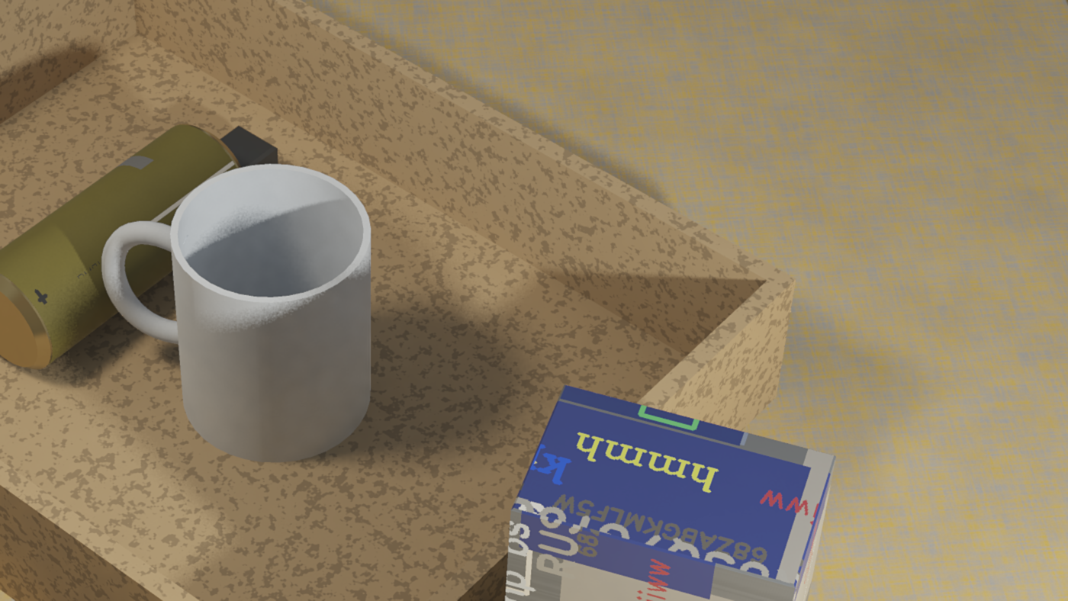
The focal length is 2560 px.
**Question:** what depth is pixel (337, 330) at
In cm, please.
**Answer:** approximately 106.7 centimetres

**Question:** If you measured straight from the mug at pixel (261, 347) to the can at pixel (75, 237) with a ruler, what would you get? In cm, please.
**Answer:** approximately 12.1 centimetres

**Question:** What depth does the camera see the mug at pixel (261, 347) at? In cm, please.
**Answer:** approximately 105.7 centimetres

**Question:** Report the depth value at the can at pixel (75, 237). In cm, please.
**Answer:** approximately 112.5 centimetres

**Question:** Say the depth of pixel (383, 483). In cm, please.
**Answer:** approximately 110.3 centimetres

**Question:** What's the depth of pixel (661, 377) in this frame? In cm, please.
**Answer:** approximately 115.4 centimetres

